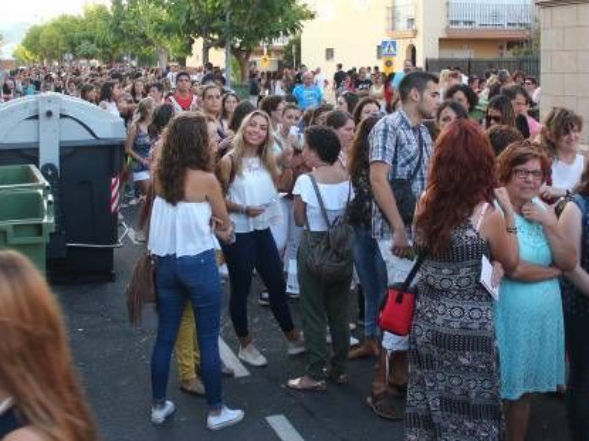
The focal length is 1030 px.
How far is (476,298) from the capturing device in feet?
14.6

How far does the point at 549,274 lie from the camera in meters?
4.94

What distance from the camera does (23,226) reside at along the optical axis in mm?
5672

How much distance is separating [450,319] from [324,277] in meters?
1.95

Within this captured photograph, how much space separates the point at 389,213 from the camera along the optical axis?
5738mm

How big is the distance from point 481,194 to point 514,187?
2.19ft

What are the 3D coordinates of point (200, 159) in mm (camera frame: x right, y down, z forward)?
(-528, -345, 5792)

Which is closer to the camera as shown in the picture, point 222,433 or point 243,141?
point 222,433

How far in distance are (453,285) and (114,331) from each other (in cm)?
414

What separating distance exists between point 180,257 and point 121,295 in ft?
11.9

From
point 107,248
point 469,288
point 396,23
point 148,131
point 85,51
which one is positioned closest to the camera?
point 469,288

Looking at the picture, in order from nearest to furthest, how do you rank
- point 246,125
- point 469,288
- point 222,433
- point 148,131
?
point 469,288, point 222,433, point 246,125, point 148,131

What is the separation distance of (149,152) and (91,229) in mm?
2478

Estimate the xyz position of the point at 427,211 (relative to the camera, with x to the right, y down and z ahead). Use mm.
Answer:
(582, -38, 4507)

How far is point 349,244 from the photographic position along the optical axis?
6335 millimetres

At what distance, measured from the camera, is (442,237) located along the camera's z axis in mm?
4446

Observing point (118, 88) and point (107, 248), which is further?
point (118, 88)

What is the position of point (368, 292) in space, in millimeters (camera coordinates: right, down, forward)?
(476, 465, 6683)

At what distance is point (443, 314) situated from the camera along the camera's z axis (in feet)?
14.7

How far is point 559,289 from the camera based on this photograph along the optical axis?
16.8ft

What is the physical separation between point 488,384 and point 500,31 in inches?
1486

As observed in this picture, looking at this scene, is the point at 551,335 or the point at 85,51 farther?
the point at 85,51

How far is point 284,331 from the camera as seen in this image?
23.8 ft
